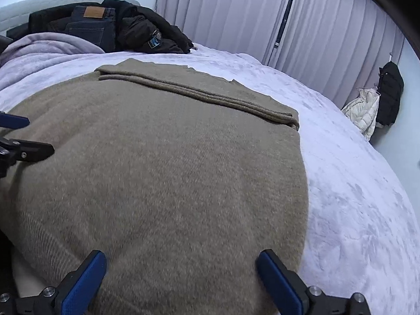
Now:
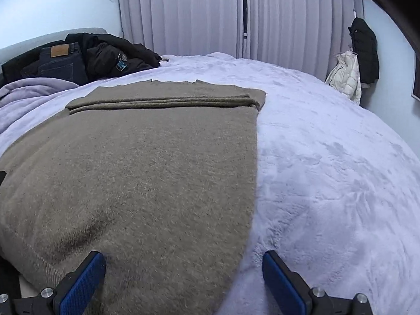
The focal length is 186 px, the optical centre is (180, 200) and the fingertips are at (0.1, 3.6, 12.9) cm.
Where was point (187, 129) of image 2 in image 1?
[244, 139]
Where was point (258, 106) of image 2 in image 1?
[297, 128]
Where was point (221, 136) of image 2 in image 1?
[274, 155]
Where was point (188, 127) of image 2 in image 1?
[245, 135]
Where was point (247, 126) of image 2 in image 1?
[295, 151]
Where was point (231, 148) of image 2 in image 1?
[285, 171]
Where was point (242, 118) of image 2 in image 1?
[289, 140]
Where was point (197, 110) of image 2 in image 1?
[244, 116]
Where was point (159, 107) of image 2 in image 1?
[205, 101]
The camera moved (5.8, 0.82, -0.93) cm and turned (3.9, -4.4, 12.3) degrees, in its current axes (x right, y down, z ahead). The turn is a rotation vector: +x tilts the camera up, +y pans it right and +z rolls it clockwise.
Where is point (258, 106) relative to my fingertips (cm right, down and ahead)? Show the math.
Match in image 1: (297, 128)
Lens distortion: too large to triangulate
Estimated depth ≈ 23.9 cm
Right of the camera ≈ 11.8 cm
Down from the camera ≈ -14.3 cm
From the fingertips = (right, down, depth) - fingertips = (11.8, -14.3, 23.9) - (0.1, 3.6, 12.9) = (11.7, -17.9, 11.0) cm
Is that point where the fingertips would close? no
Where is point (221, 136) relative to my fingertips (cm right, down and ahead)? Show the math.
Match in image 1: (274, 155)
Lens distortion: too large to triangulate
Estimated depth ≈ 17.1 cm
Right of the camera ≈ 3.9 cm
Down from the camera ≈ -6.2 cm
From the fingertips = (right, down, depth) - fingertips = (3.9, -6.2, 17.1) - (0.1, 3.6, 12.9) = (3.8, -9.8, 4.2) cm
Is that point where the fingertips would close? no
